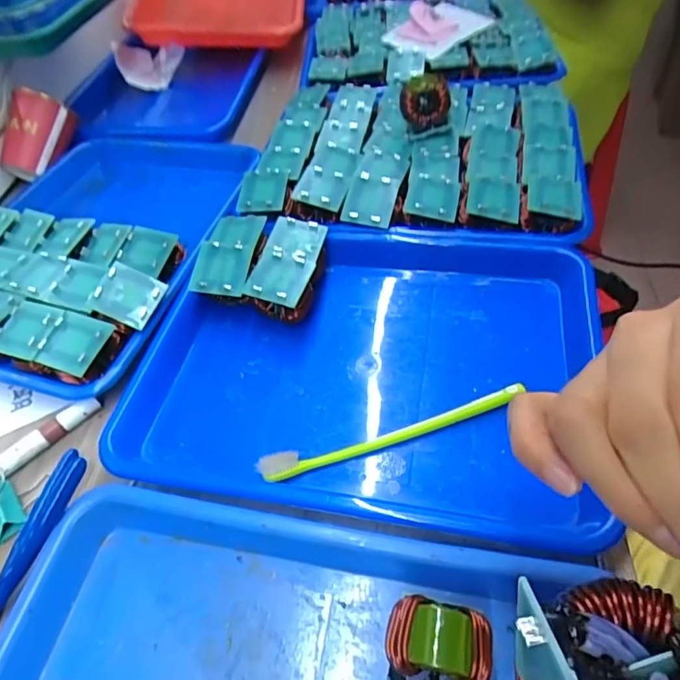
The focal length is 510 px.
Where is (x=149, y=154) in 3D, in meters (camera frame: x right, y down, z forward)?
(-0.234, -0.228, 0.624)

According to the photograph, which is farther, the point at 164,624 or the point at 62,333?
the point at 62,333

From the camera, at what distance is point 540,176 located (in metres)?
0.447

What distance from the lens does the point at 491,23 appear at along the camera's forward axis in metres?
0.680

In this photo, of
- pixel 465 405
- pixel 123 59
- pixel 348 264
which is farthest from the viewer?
pixel 123 59

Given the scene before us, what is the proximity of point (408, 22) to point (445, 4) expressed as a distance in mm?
67

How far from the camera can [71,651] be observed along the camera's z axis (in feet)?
0.941

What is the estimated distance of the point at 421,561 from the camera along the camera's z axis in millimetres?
276

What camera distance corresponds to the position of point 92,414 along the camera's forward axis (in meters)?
0.392

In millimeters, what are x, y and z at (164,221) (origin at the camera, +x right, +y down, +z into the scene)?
(-211, -143, 612)

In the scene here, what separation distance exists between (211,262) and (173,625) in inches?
10.11

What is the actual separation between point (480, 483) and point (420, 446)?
0.045 meters

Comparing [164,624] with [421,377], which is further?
[421,377]

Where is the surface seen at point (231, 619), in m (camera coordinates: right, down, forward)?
(-0.061, 0.157, 0.290)

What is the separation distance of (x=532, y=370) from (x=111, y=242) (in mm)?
369

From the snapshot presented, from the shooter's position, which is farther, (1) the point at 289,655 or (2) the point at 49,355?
(2) the point at 49,355

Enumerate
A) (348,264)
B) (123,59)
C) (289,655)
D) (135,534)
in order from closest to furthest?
(289,655)
(135,534)
(348,264)
(123,59)

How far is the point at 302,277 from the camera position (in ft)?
1.325

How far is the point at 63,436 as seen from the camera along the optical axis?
38.4cm

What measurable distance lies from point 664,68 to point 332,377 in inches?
77.21

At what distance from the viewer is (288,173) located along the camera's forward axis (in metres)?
0.498

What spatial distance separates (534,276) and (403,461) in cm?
20.3

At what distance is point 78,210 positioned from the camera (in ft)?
2.121
